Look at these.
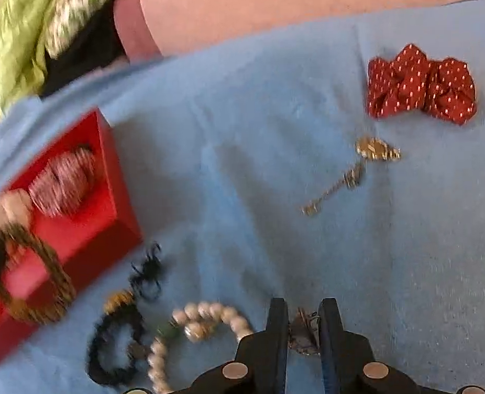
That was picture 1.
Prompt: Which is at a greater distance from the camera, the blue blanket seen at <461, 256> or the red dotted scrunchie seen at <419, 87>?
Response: red dotted scrunchie

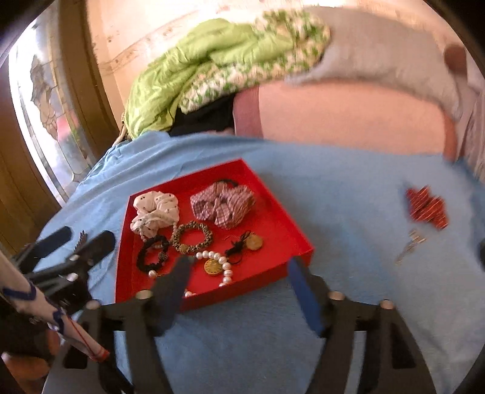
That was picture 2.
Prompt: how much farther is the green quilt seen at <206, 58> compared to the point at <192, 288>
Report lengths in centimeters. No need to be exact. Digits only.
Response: 28

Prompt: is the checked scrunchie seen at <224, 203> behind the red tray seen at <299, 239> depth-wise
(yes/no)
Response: yes

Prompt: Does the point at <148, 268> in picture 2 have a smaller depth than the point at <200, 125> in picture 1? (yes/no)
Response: yes

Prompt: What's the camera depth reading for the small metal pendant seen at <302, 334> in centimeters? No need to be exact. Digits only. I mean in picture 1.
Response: 12

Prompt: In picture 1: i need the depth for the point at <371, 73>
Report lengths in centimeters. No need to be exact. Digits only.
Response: 24

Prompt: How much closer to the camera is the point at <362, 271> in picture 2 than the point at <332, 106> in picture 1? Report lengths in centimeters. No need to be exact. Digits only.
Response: 8

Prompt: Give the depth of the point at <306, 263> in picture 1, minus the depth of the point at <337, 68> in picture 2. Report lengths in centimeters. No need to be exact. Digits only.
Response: -15

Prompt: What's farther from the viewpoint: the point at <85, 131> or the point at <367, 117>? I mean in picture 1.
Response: point at <85, 131>

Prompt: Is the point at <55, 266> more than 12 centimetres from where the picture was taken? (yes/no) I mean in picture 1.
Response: yes

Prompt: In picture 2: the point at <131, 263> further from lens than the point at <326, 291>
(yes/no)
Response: yes

